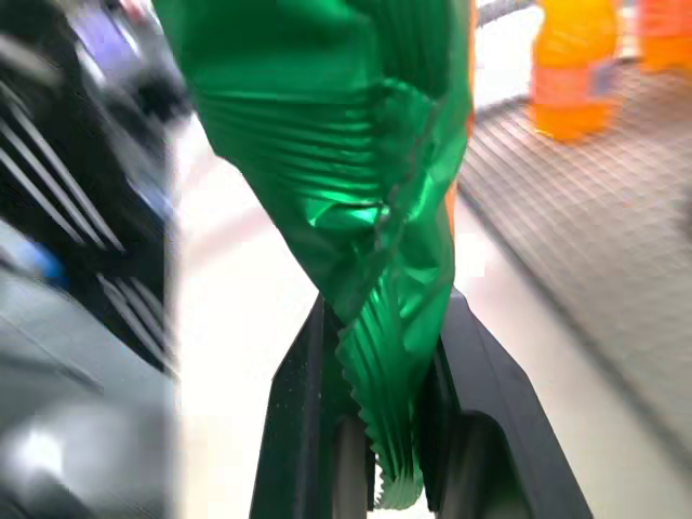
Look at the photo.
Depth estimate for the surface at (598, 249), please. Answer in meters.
0.265 meters
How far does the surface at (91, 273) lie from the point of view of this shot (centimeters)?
83.7 centimeters
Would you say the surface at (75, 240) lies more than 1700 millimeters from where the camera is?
no
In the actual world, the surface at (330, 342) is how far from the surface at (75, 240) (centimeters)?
91.1 centimeters
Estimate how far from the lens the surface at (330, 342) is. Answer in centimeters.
6.7 centimeters
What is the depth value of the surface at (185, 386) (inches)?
11.1 inches
